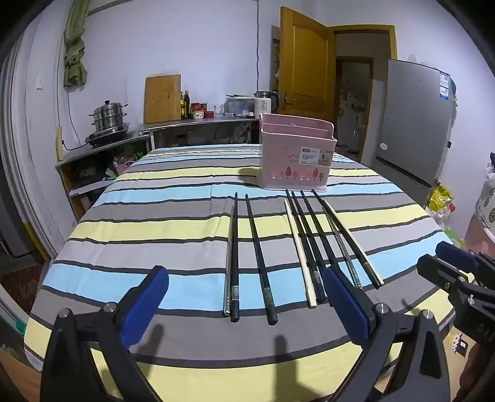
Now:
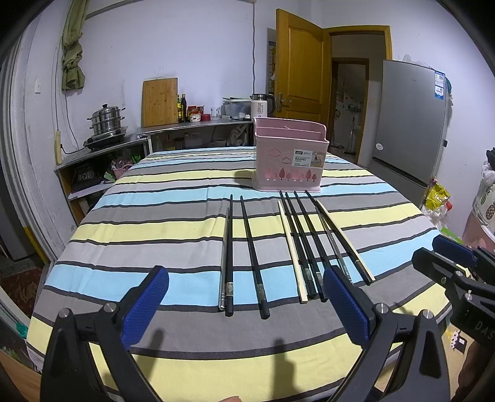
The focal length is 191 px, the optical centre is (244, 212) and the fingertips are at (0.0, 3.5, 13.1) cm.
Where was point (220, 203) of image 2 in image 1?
[225, 202]
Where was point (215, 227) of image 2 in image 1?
[220, 226]
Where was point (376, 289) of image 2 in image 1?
[385, 293]
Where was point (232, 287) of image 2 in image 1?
[237, 291]
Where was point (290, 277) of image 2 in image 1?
[298, 280]
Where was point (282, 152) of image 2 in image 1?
[289, 149]
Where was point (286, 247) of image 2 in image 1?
[293, 248]
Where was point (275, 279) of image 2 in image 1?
[283, 282]
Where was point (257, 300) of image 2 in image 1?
[264, 305]
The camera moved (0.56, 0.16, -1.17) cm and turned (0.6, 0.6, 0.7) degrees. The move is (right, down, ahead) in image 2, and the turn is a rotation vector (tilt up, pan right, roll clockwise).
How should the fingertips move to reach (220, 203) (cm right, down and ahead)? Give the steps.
Same point in image 1: (225, 202)
Lens distortion: small
Without the rotation = (225, 202) rotated by (-0.6, -0.6, -0.7) degrees = (223, 204)
Parallax in x = 223 - 220 = 3 px, too small to triangulate
Depth ~ 33.0 cm
Right of the camera = (x - centre x) * depth / focal length = (220 - 244) * 33.0 / 191 = -4.1 cm
Down from the camera = (y - centre y) * depth / focal length = (203 - 212) * 33.0 / 191 = -1.6 cm
Offset = (right, down, depth) - fingertips = (-4.1, -1.6, 33.0) - (0.0, 3.5, 13.1) = (-4.1, -5.1, 19.9) cm
Between the fingers? no
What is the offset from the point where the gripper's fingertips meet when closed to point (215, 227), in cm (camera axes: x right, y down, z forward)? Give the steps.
Same point in image 1: (220, 226)
Lens distortion: small
Without the rotation = (220, 226) rotated by (-0.6, -0.6, -0.7) degrees = (218, 228)
Parallax in x = 218 - 215 = 3 px, too small to triangulate
Depth ~ 27.5 cm
Right of the camera = (x - centre x) * depth / focal length = (215 - 244) * 27.5 / 191 = -4.2 cm
Down from the camera = (y - centre y) * depth / focal length = (227 - 212) * 27.5 / 191 = 2.2 cm
Offset = (right, down, depth) - fingertips = (-4.2, 2.2, 27.5) - (0.0, 3.5, 13.1) = (-4.2, -1.3, 14.4) cm
Between the fingers? no
